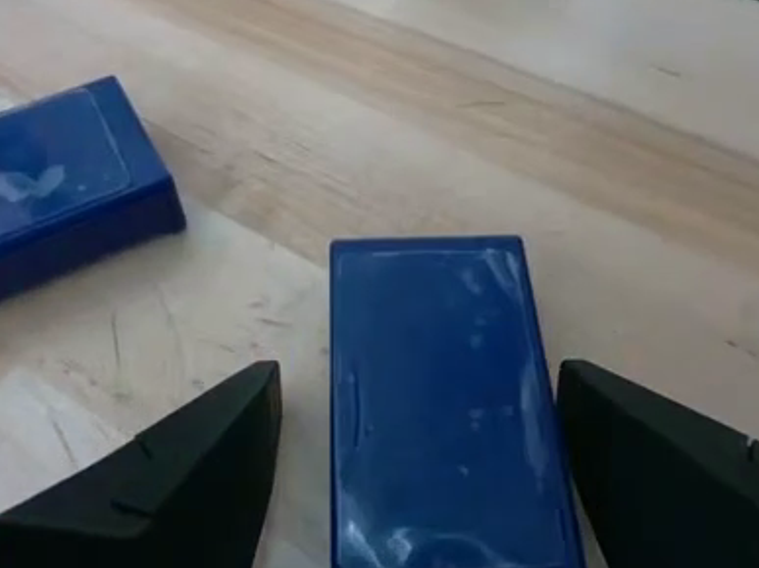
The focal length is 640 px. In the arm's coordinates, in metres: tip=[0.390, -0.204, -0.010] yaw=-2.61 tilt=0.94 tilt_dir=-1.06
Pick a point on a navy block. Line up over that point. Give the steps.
Navy block: pixel (450, 412)
Going straight down, the gripper lands at: (425, 382)
Error right in the picture ≈ 0.002 m
Error up in the picture ≈ -0.010 m
Picture right, in the arm's axes = (cos(yaw), sin(yaw)) = (cos(-2.61), sin(-2.61)) = (-0.862, -0.507)
Picture up, in the arm's axes = (-sin(yaw), cos(yaw)) = (0.507, -0.862)
Move = error right * picture right + error up * picture up = 0.002 * (-0.862, -0.507) + (-0.010) * (0.507, -0.862) = (-0.007, 0.008) m
New position = tip + move = (0.390, -0.204) + (-0.007, 0.008) = (0.383, -0.196) m
Length of the move = sqrt((-0.007)^2 + 0.008^2) = 0.011 m
Already lined up (within 0.02 m)? 0.011 < 0.02, so yes
